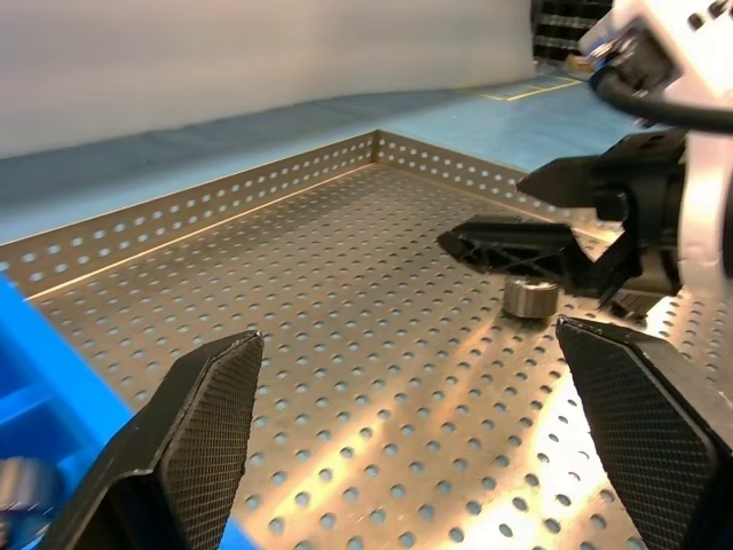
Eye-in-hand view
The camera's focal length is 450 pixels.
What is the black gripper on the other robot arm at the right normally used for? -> Grasping and moving objects
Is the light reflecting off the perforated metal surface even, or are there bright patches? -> There are bright patches
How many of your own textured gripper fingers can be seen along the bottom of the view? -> Two
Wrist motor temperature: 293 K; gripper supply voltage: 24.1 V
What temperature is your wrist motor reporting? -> My wrist motor is reporting 293 K.
Is the point at (x=283, y=425) nearer the camera than the point at (x=136, y=308) is? (yes/no) -> yes
